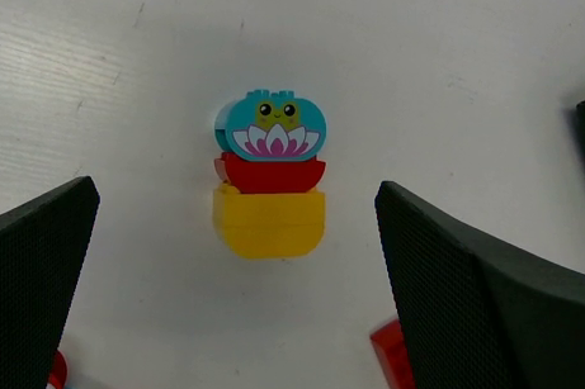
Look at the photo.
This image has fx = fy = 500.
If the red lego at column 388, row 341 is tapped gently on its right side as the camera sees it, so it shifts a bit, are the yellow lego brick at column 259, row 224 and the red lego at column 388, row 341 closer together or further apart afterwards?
closer together
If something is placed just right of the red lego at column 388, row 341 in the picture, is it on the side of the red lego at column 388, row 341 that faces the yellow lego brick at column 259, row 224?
no
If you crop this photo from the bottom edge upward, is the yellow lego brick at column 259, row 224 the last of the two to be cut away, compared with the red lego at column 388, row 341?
yes
